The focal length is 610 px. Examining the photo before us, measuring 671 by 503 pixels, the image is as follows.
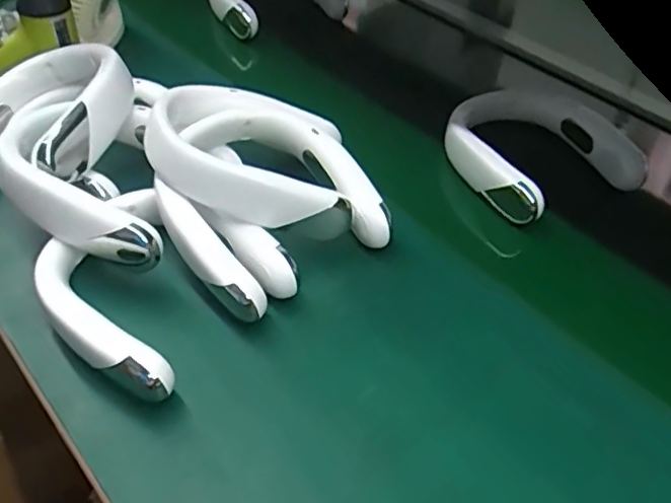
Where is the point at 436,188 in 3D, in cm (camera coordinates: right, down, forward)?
(11.9, -7.5, 72.1)

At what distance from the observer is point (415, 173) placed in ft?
2.389

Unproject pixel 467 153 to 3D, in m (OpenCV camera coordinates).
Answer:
(0.151, -0.112, 0.697)

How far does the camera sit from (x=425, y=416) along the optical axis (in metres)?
0.498

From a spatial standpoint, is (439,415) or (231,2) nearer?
(439,415)

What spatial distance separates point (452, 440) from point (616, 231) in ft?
1.648

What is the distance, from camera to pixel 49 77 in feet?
2.337

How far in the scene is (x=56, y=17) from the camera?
0.697m

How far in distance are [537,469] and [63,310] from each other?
1.313ft

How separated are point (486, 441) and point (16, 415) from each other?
678 millimetres

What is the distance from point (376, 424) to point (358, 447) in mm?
25

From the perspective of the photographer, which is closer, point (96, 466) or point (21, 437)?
point (96, 466)

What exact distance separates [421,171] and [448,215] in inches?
2.60

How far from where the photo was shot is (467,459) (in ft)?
1.554

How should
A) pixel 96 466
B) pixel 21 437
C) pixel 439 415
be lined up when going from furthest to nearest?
1. pixel 21 437
2. pixel 439 415
3. pixel 96 466

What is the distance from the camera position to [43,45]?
0.701m

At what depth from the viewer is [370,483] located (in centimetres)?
46.0

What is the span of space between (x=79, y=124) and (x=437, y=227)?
1.287ft

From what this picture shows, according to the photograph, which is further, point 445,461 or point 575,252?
point 575,252

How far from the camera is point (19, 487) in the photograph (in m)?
0.937

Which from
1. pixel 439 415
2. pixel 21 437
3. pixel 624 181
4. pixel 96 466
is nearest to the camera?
pixel 96 466

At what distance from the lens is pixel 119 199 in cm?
59.9

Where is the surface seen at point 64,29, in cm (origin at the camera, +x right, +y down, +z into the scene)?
(-31.9, -26.0, 71.5)
